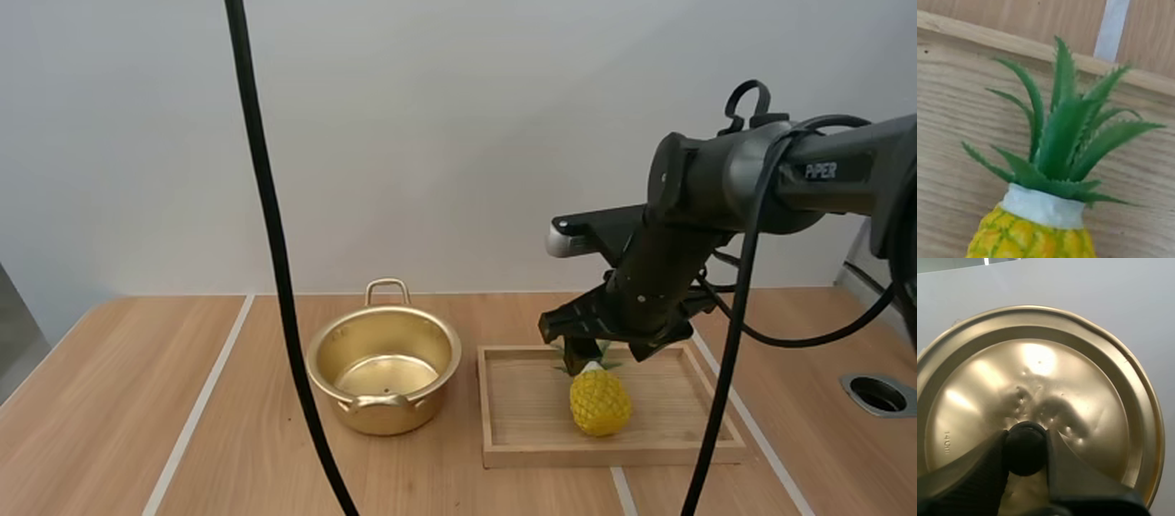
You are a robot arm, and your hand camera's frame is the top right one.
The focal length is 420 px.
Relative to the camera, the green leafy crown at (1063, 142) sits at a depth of 15.8 cm.
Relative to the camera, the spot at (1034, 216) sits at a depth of 15.6 cm.
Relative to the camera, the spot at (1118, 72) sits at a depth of 16.8 cm.
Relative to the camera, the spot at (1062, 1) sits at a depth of 24.0 cm.
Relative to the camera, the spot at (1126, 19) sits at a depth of 23.8 cm.
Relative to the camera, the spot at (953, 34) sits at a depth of 21.0 cm.
